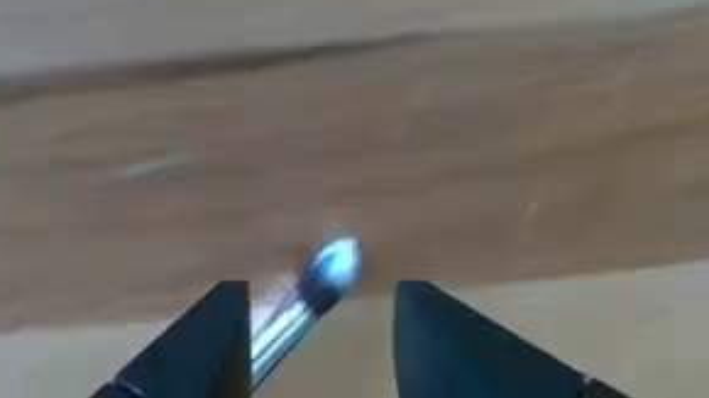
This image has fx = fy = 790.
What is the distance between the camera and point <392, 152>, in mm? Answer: 119 mm
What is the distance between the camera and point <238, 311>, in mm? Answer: 92 mm
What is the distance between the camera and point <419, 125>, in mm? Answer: 117 mm
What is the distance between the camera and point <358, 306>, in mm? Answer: 138 mm
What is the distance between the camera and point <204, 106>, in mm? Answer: 109 mm
